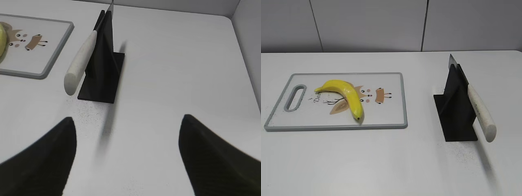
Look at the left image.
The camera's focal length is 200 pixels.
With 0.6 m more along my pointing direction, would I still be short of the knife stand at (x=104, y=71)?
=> No
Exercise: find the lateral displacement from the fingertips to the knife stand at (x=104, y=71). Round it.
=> Left by 0.05 m
